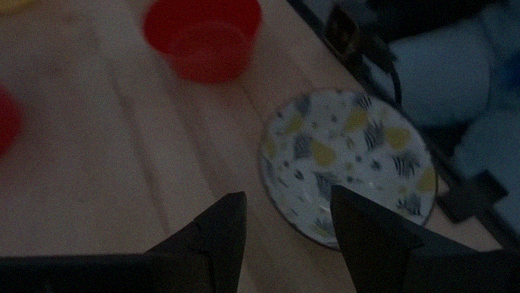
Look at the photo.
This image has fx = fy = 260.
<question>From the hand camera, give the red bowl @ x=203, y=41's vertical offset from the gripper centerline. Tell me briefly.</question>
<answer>Should be 2.7 inches up.</answer>
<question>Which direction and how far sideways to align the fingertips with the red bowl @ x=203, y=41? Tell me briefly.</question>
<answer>3.1 inches left to line up with the red bowl @ x=203, y=41.</answer>
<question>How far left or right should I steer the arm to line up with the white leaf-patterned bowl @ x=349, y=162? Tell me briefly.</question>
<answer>Something like 2.5 inches right.</answer>
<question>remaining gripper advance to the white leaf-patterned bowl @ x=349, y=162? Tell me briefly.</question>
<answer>Roughly 4.4 inches ahead of the tips.</answer>
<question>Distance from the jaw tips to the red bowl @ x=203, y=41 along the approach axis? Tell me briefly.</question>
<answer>Approximately 9.1 inches.</answer>
